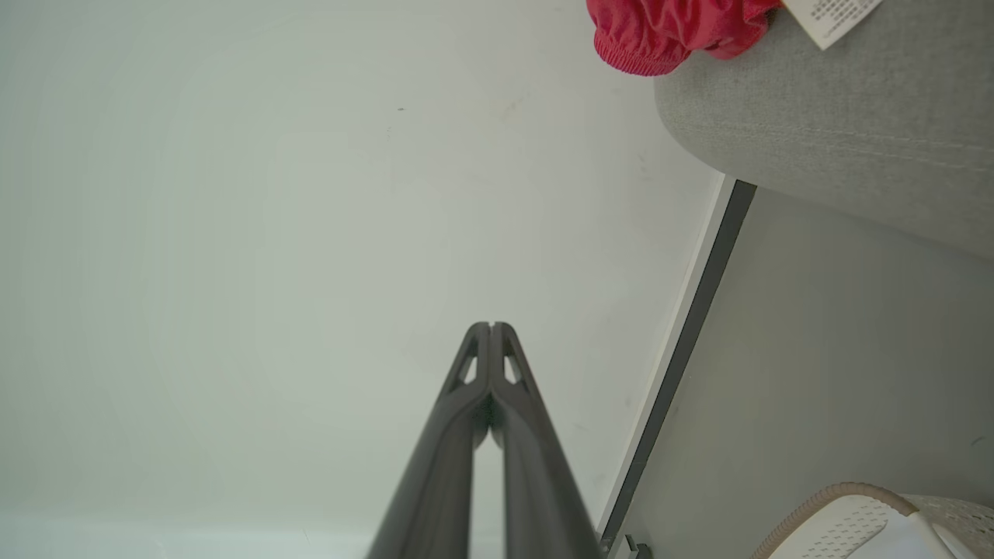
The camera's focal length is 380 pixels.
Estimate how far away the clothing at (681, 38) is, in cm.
21.6
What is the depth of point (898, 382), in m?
0.413
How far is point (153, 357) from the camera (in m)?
0.703
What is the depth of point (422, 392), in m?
0.792
